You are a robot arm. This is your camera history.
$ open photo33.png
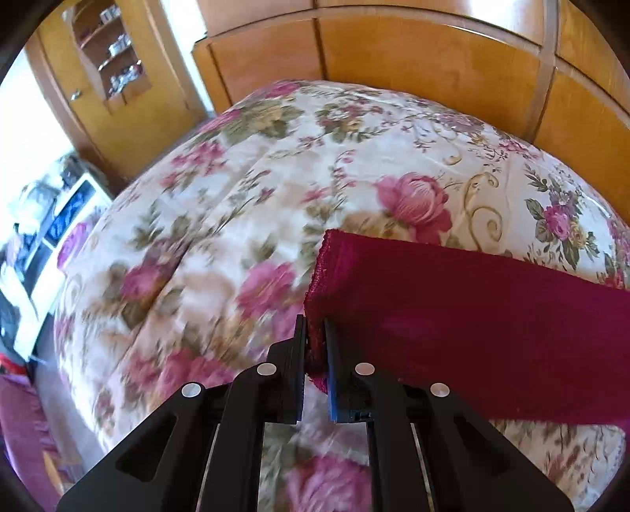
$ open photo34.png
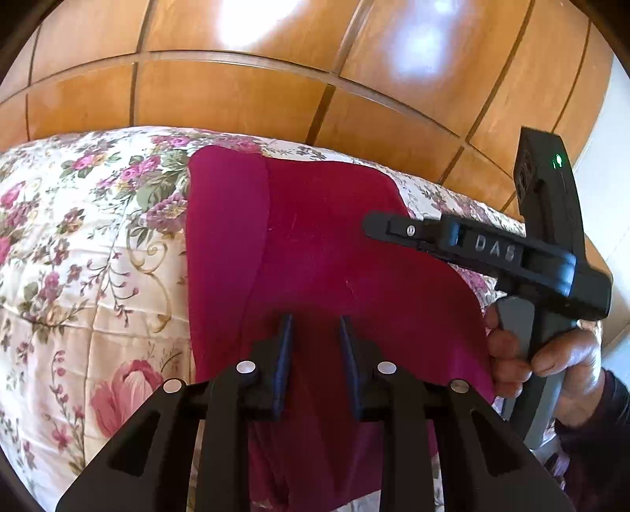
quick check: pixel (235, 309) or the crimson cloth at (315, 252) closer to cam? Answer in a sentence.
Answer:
It looks like pixel (235, 309) is nearer.
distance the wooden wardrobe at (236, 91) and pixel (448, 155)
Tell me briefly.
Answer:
Roughly 0.531 m in a straight line.
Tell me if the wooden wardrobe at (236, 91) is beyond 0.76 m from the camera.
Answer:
no
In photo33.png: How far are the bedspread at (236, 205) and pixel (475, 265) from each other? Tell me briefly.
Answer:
About 0.169 m apart.
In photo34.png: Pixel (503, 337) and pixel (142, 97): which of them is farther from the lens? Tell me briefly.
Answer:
Probably pixel (142, 97).
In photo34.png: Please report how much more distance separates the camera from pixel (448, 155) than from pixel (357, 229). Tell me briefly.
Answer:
Looks like 0.348 m.
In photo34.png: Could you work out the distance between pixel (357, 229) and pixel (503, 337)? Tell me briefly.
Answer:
Just about 0.135 m.
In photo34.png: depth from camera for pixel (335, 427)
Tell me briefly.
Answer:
0.095 m, roughly.
